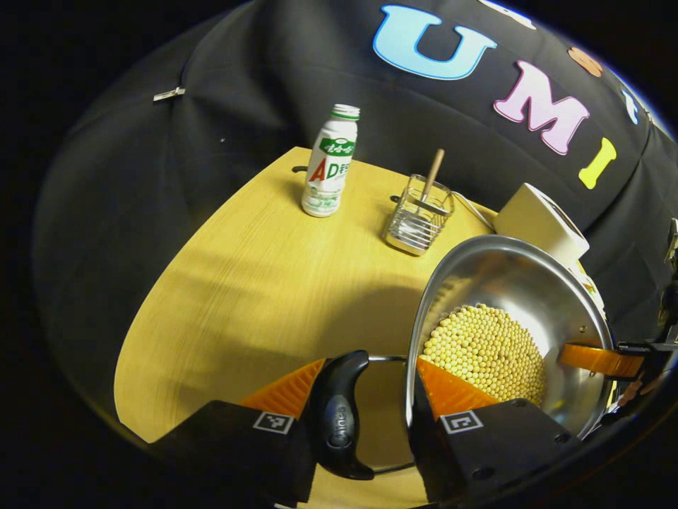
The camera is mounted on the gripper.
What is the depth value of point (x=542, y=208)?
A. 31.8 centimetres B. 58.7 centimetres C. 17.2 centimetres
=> A
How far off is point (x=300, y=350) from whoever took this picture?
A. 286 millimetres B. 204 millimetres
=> B
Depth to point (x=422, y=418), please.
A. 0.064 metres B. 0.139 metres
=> A
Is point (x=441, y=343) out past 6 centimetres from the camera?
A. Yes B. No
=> A
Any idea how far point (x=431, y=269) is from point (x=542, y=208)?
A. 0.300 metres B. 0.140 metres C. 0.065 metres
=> A
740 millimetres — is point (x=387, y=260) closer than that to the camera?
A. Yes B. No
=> A
